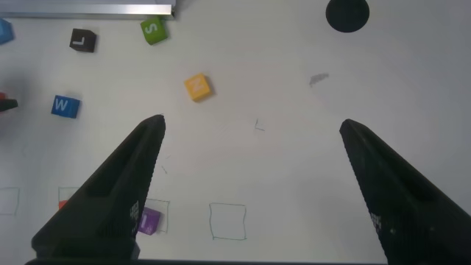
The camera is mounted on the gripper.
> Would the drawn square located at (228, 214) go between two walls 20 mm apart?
no
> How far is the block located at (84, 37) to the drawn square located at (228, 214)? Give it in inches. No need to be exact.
The estimated distance from the drawn square located at (228, 214) to the block located at (84, 37) is 13 in.
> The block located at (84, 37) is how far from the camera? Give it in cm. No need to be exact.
The block located at (84, 37) is at a depth of 35 cm.
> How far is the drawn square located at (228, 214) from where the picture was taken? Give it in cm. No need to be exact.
From where the picture was taken, the drawn square located at (228, 214) is about 33 cm away.
